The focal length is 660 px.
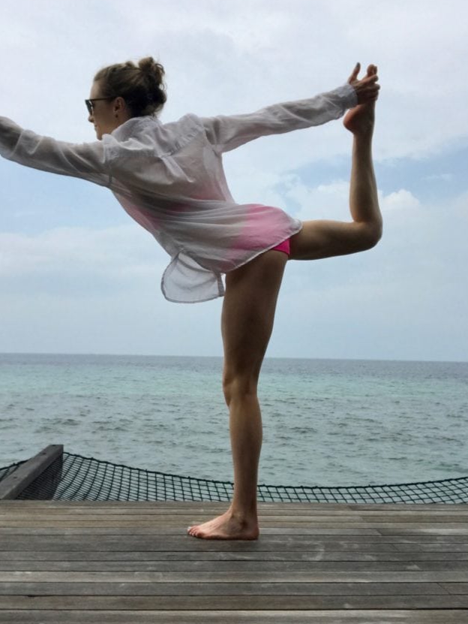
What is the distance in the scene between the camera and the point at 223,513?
2.22 meters

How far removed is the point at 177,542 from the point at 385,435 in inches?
504

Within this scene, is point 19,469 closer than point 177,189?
No

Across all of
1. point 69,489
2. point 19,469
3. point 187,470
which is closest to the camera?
point 19,469

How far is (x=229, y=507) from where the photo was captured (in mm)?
2198

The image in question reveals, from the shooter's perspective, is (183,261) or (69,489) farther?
(69,489)

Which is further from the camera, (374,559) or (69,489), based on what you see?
(69,489)

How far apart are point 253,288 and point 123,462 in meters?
8.23

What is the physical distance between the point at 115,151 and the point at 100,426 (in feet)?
44.2

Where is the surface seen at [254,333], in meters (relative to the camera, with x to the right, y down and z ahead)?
(0.06, 0.06, 1.99)

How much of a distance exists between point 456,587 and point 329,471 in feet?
26.3

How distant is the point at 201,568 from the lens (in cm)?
168

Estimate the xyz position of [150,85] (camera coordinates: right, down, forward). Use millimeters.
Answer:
(-260, -702, 2021)

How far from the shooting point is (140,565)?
170cm

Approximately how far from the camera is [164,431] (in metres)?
13.6

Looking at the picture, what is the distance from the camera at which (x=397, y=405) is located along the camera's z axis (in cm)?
2341

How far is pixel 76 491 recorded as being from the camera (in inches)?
135

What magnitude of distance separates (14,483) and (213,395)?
2533cm

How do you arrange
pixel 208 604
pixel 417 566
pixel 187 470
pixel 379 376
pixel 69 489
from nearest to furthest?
pixel 208 604, pixel 417 566, pixel 69 489, pixel 187 470, pixel 379 376

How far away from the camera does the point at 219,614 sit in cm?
137

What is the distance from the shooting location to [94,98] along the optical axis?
6.64ft

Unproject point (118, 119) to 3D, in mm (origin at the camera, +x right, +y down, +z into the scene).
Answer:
(-359, -596, 2018)

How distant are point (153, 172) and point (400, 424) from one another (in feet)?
51.6
